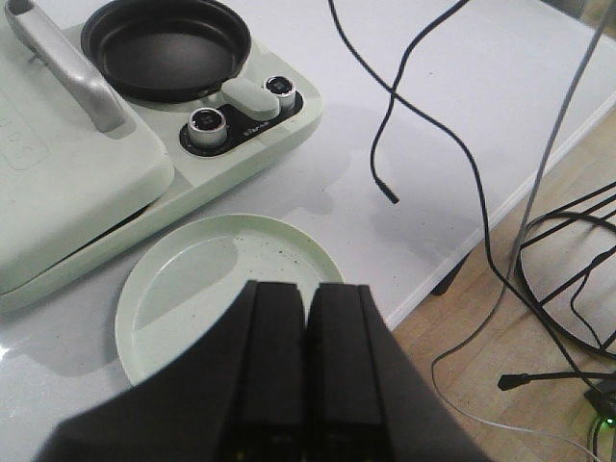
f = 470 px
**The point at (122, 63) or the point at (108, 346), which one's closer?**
the point at (108, 346)

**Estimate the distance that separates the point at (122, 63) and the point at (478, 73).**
17.6in

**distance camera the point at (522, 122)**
23.2in

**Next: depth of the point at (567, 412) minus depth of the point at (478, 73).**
20.4in

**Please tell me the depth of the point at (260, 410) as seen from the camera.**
2.8in

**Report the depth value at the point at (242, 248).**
17.0in

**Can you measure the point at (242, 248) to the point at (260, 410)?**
14.4in

